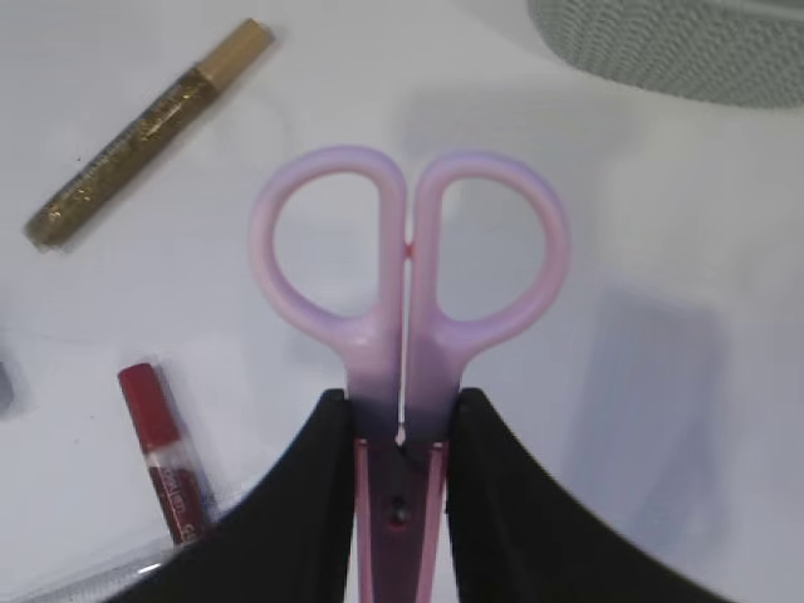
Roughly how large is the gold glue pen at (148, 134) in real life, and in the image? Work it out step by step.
True span ≈ 12.9 cm
Endpoints: (34, 243), (262, 27)
Span in pixels = √((262 - 34)² + (243 - 27)²) = 314 px
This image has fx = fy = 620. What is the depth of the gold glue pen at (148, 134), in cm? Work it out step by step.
Depth = focal length · true span / span in pixels = 620 · 12.9 / 314 = 25.5 cm
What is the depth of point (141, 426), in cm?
23.1
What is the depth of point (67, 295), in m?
0.256
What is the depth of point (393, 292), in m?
0.106
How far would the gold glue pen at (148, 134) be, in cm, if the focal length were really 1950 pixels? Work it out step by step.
Depth = focal length · true span / span in pixels = 1950 · 12.9 / 314 = 80.1 cm
